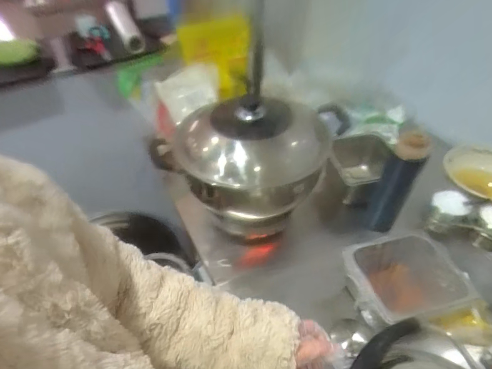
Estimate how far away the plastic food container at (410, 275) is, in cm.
58.0
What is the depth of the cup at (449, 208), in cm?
70.4
